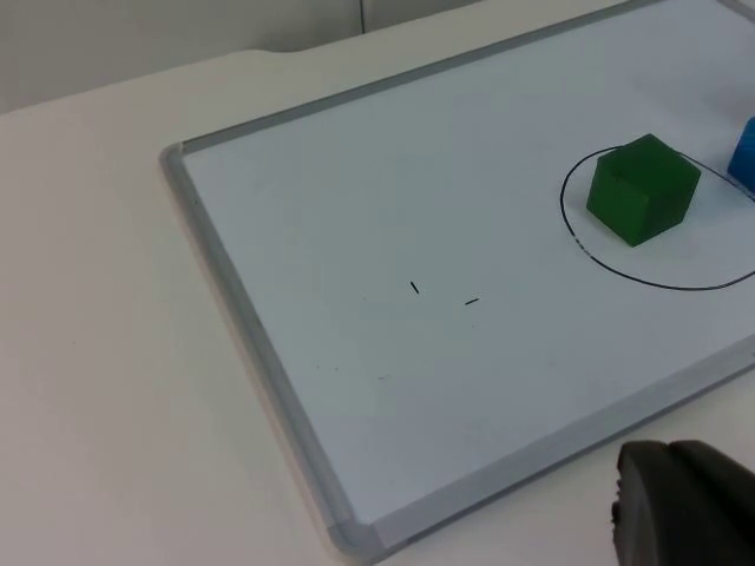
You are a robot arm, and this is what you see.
| width (the green cube at (643, 189)) | 7.8 centimetres |
| estimated 3D distance, the black drawn circle at (661, 285) to the green cube at (643, 189) | 6.7 centimetres |
